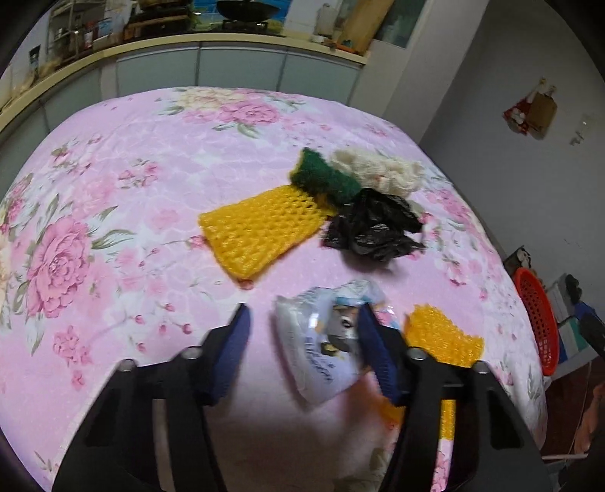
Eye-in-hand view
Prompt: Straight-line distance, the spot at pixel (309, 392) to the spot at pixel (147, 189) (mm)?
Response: About 177 mm

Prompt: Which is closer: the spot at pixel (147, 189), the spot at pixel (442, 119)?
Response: The spot at pixel (147, 189)

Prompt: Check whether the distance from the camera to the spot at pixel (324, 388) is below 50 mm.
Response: No

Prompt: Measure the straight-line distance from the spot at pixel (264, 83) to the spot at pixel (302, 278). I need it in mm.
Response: About 1010 mm

